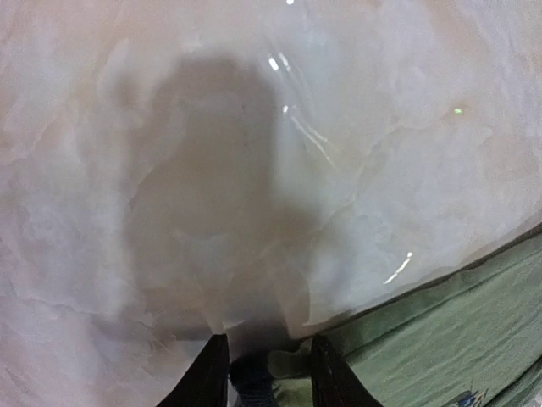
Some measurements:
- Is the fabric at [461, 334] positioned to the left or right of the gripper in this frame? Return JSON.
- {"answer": "right"}
